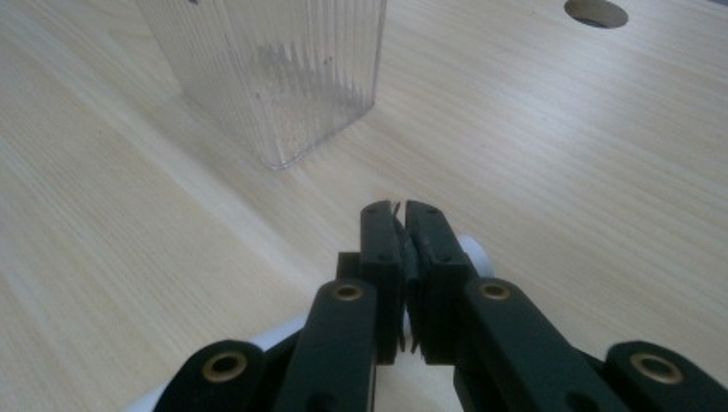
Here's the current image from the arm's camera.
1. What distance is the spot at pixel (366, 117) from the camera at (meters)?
0.226 m
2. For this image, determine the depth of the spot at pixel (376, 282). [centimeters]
7.7 cm
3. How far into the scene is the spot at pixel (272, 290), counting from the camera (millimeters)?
165 mm
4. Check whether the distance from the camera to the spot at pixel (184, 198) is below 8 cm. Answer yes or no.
no
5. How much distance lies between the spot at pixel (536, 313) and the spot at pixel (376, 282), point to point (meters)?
0.030 m
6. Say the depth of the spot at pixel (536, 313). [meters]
0.064 m
